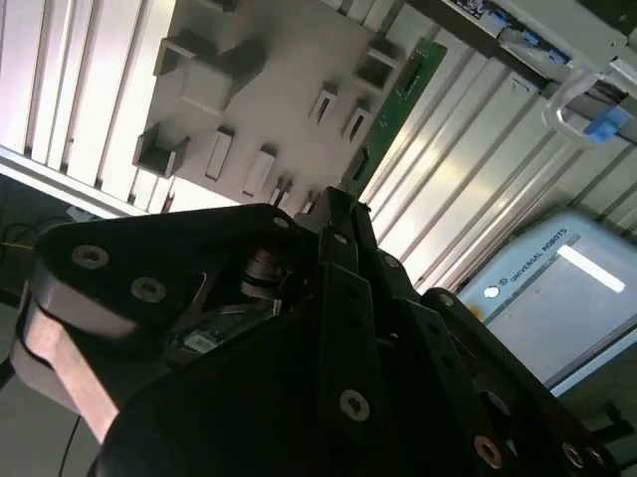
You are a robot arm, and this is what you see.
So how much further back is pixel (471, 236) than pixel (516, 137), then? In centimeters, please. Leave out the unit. 6.4
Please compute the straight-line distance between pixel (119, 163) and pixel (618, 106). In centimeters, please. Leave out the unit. 44.7
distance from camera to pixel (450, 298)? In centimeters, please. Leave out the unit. 12.6
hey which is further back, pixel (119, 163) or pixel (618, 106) pixel (119, 163)
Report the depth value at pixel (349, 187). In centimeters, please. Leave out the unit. 17.3
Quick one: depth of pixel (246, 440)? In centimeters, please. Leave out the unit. 5.9
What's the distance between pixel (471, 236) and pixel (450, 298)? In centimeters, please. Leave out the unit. 36.1
